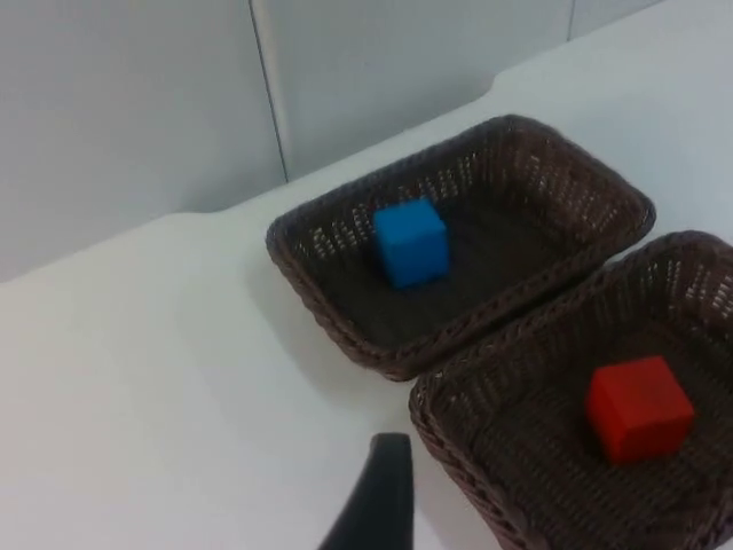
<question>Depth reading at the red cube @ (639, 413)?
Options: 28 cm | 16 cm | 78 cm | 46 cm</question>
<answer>46 cm</answer>
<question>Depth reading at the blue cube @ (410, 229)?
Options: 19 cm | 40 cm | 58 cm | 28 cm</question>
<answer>58 cm</answer>
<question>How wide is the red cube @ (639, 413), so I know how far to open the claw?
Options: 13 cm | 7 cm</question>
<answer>7 cm</answer>
